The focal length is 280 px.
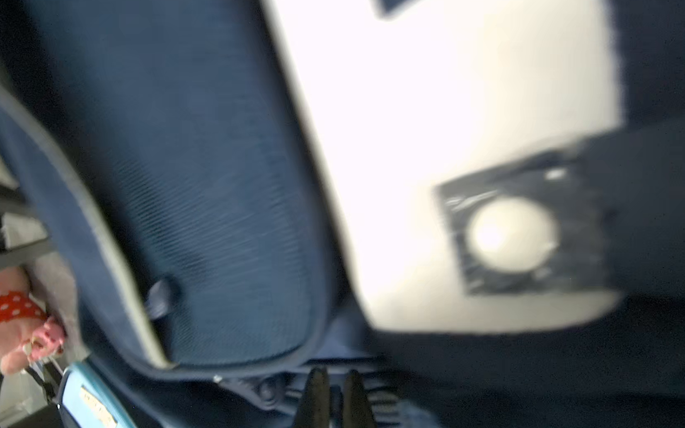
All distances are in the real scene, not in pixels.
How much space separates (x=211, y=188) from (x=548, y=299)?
0.304ft

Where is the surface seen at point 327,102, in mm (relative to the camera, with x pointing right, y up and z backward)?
(-4, 25, -68)

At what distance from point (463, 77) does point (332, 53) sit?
2.9cm

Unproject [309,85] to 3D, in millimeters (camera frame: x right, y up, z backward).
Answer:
(-8, 29, -69)

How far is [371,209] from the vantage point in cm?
7.4

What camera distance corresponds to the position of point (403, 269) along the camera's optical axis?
7.6 cm

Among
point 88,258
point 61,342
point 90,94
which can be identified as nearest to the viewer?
point 90,94

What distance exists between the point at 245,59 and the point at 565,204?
0.251 feet

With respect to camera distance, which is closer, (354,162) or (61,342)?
(354,162)

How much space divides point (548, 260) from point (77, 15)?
145 mm

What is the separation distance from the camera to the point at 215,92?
0.239 ft

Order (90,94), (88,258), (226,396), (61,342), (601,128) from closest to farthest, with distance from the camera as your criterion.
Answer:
(601,128)
(90,94)
(88,258)
(226,396)
(61,342)

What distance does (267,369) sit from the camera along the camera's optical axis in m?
0.100

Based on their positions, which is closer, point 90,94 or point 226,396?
point 90,94

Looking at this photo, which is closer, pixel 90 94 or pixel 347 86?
pixel 347 86

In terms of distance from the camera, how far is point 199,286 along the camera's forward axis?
4.08 inches

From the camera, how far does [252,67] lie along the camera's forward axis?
2.69 inches

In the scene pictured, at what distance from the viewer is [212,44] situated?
69 millimetres

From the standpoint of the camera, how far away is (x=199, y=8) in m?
0.068

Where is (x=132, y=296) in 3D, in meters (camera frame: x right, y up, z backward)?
(-0.090, -0.033, -0.117)

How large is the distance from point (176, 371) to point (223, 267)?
6.5 cm

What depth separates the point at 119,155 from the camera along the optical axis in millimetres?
95

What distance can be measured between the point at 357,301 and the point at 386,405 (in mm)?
33
